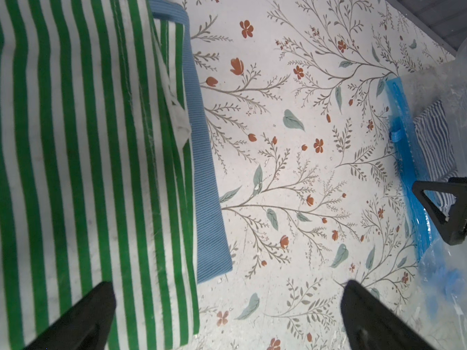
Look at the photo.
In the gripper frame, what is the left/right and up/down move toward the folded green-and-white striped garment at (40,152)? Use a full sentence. Aligning the claw with the folded green-and-white striped garment at (40,152) in the gripper's frame takes 8.7 centimeters to the left and 4.3 centimeters up.
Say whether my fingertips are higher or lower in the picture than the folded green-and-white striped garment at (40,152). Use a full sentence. In the picture, the fingertips appear lower than the folded green-and-white striped garment at (40,152).
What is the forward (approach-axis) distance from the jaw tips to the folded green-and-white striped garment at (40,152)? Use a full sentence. The approach depth from the fingertips to the folded green-and-white striped garment at (40,152) is about 3.6 centimeters.
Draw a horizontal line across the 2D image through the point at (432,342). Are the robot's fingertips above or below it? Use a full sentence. The robot's fingertips appear above the point at (432,342) in the 2D image.
